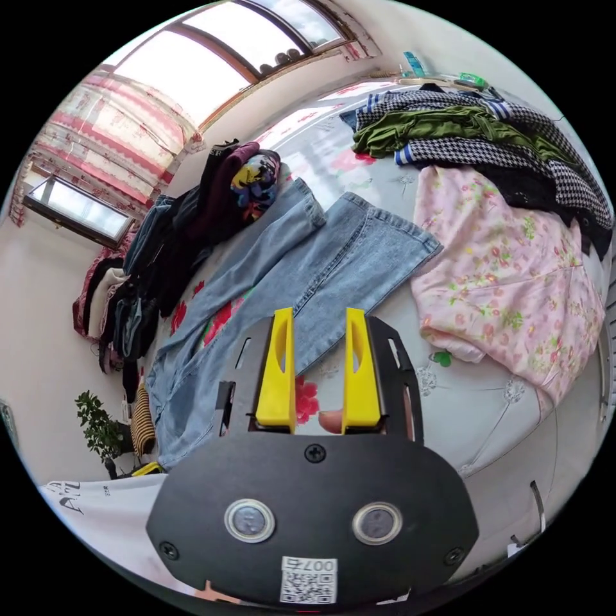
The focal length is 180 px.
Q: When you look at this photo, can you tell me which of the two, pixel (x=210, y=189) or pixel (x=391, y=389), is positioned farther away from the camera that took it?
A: pixel (x=210, y=189)
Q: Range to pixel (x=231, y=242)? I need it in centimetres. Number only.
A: 45.6
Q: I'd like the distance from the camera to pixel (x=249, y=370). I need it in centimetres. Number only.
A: 7.8
